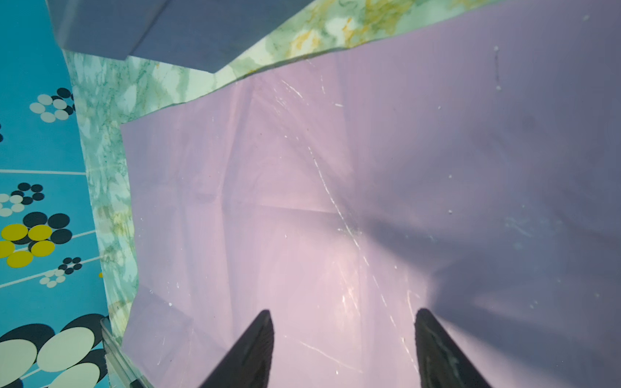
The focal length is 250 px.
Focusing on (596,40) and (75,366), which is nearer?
(596,40)

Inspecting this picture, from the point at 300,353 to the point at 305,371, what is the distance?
11 millimetres

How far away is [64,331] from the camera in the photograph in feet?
1.920

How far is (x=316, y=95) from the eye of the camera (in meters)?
0.125

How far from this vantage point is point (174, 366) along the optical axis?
279 millimetres

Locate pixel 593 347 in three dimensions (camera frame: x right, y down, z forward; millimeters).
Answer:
(90, 47, 68)

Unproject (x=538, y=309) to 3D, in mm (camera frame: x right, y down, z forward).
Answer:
(79, 38, 76)

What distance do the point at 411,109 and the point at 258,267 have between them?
141 millimetres

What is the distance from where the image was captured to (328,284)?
14.0cm

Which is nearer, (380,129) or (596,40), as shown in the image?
(596,40)

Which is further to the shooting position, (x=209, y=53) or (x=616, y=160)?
(x=209, y=53)

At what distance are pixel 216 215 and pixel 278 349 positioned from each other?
0.343 ft

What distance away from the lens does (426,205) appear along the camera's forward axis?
9.6 cm

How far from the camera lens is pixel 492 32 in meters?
0.072

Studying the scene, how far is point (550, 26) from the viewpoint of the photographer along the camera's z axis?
6.2 cm

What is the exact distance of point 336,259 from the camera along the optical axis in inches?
5.24

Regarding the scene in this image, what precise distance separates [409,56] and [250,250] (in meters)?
0.151
